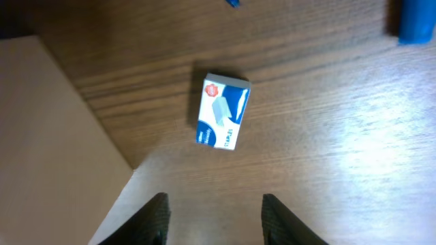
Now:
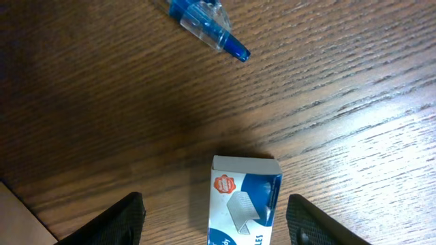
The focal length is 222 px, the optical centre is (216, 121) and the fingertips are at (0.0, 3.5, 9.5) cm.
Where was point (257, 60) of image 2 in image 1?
[244, 7]
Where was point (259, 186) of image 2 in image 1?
[233, 94]
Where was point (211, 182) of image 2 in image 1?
[203, 88]
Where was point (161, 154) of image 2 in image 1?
[173, 68]
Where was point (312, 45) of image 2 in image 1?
[284, 0]
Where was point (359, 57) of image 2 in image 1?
[316, 14]
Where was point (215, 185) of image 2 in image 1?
[206, 90]
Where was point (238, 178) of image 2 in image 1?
[221, 87]
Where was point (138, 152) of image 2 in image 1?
[158, 64]
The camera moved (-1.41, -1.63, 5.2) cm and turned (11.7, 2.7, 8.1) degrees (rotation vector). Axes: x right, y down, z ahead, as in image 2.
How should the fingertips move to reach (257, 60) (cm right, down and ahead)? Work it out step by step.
In image 1: (244, 7)
Lens distortion: small
Corrected for the turn = (244, 7) rotated by (-11.7, -2.7, -8.1) degrees = (220, 58)
Parallax in x = 220 − 257 = -37 px
Pixels from centre = 220 − 216 = 4 px
Depth = (focal length × move right − pixels from centre × move ahead) / parallax = (222 × (-1.41) − 4 × 5.2) / (-37) = (-313.02 − 20.8) / (-37) = -333.82 / (-37) = 9.0 cm
Right of the camera = (x − centre x) × depth / focal length = (257 − 216) × 9.0 / 222 = 1.7 cm
Down from the camera = (y − centre y) × depth / focal length = (60 − 121) × 9.0 / 222 = -2.5 cm
Offset = (right, down, depth) − fingertips = (1.7, -2.5, 9.0) − (0.0, 3.5, 9.5) = (1.7, -6.0, -0.5) cm
If I closed now, would that point be between the fingertips? no
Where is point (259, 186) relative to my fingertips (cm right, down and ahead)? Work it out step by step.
In image 1: (233, 94)
Lens distortion: small
Corrected for the turn = (233, 94) rotated by (-11.7, -2.7, -8.1) degrees = (222, 138)
Parallax in y = 138 − 186 = -48 px
Pixels from centre = 138 − 121 = 17 px
Depth = (focal length × move down − pixels from centre × move ahead) / parallax = (222 × (-1.63) − 17 × 5.2) / (-48) = (-361.86 − 88.4) / (-48) = -450.26 / (-48) = 9.4 cm
Right of the camera = (x − centre x) × depth / focal length = (259 − 216) × 9.4 / 222 = 1.8 cm
Down from the camera = (y − centre y) × depth / focal length = (186 − 121) × 9.4 / 222 = 2.8 cm
Offset = (right, down, depth) − fingertips = (1.8, 2.8, 9.4) − (0.0, 3.5, 9.5) = (1.8, -0.7, -0.1) cm
If I closed now, would that point be between the fingertips? yes
